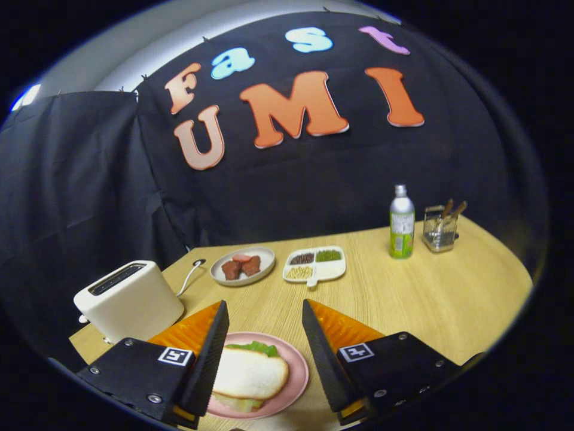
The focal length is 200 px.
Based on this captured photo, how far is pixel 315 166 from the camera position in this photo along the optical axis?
690 mm

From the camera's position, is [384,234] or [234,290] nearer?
[234,290]

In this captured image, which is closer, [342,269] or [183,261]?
[342,269]

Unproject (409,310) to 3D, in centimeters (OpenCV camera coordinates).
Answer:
(22.3, 18.3, 25.4)

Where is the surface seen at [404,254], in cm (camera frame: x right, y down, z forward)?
(28.4, 10.2, 40.0)

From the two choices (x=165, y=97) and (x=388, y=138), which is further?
(x=165, y=97)

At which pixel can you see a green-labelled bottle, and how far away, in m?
(402,222), 0.382 m

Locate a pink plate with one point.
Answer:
[298, 377]

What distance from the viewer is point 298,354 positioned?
0.653ft

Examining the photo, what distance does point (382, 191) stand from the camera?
64.6 centimetres

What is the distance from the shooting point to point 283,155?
71.0 centimetres

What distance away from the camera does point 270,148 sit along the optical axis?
2.350 feet

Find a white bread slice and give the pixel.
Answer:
(250, 373)

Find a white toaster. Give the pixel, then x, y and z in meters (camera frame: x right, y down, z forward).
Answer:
(129,300), at (-0.275, 0.174, 0.231)

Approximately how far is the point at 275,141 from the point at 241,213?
39.7 cm

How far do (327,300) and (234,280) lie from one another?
23.6cm

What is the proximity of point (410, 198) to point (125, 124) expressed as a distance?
5.129ft

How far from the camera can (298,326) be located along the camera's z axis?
0.29 m

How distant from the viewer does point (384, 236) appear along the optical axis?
0.55 m

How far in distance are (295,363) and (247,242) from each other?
0.77 m

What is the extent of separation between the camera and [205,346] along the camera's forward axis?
71 millimetres
